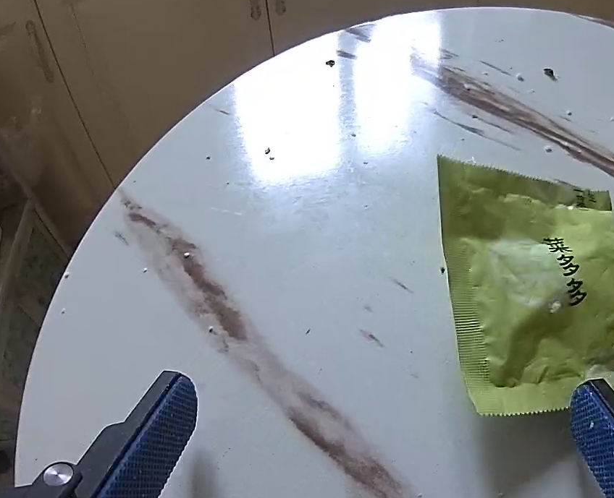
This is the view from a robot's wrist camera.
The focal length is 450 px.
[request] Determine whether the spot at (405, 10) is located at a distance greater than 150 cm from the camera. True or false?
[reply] False.
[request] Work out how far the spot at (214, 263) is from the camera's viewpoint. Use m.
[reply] 0.170 m.
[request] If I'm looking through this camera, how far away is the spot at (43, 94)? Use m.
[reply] 0.742 m.
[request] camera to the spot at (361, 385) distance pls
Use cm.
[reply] 13.1 cm.
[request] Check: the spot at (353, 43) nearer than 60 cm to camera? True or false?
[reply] True.
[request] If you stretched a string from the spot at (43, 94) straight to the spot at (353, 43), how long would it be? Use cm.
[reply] 73.9 cm.
